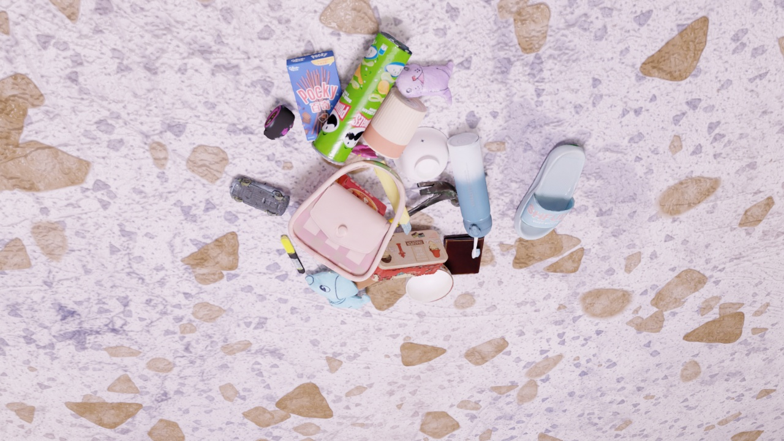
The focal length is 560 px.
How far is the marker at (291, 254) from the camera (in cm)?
126.7
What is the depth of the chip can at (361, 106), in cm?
98.9
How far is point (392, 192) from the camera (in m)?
1.13
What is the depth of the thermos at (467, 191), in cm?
114.9
